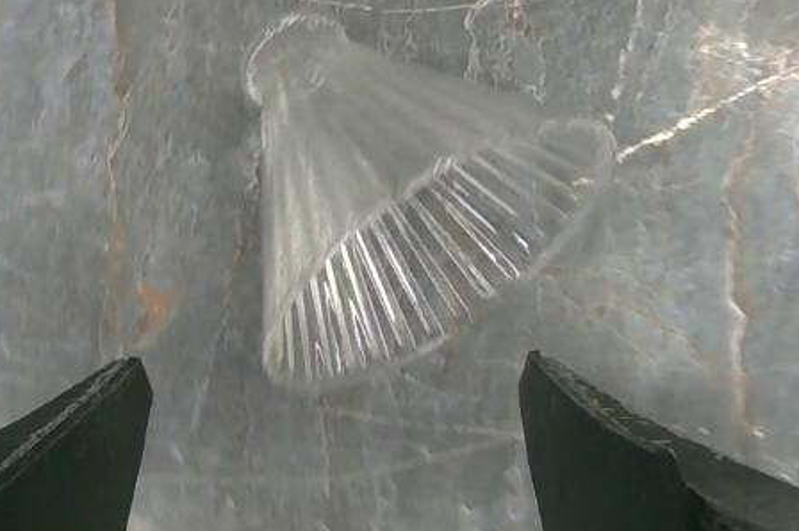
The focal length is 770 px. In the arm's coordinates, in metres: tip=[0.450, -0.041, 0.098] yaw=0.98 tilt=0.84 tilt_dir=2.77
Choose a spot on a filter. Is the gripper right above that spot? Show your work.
Filter: at (434, 182)
Spot straight below the gripper: (402, 327)
Error right in the image ≈ 0.010 m
Error up in the image ≈ 0.043 m
Image right, in the arm's axes = (cos(yaw), sin(yaw)) = (cos(0.98), sin(0.98)) = (0.557, 0.830)
Image up, in the arm's axes = (-sin(yaw), cos(yaw)) = (-0.830, 0.557)
Move = error right × image right + error up × image up = 0.010 × (0.557, 0.830) + 0.043 × (-0.830, 0.557) = (-0.030, 0.032) m
New position = tip + move = (0.450, -0.041) + (-0.030, 0.032) = (0.420, -0.009) m
Distance to move = √((-0.030)² + 0.032²) = 0.044 m
Lined up (within 0.02 m)? 0.044 ≥ 0.02, so no
